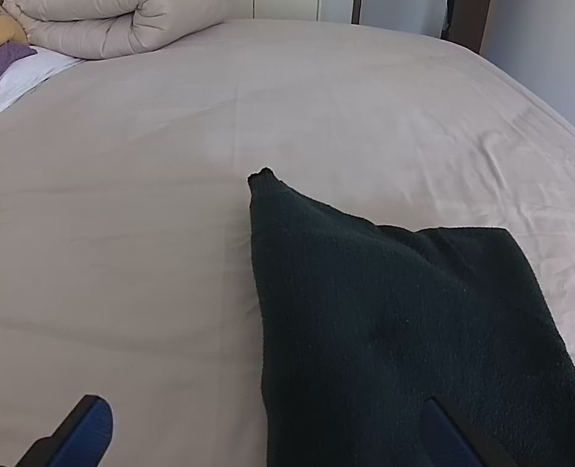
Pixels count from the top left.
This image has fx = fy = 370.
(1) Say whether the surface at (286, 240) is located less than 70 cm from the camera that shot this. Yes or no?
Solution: Yes
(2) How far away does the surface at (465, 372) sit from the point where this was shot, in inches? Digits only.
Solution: 8
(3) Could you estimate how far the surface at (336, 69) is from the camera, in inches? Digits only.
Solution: 31
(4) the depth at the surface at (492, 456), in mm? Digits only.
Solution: 66
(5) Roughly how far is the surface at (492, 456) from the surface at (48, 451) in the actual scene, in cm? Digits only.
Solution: 11
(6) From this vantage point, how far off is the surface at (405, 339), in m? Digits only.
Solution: 0.23
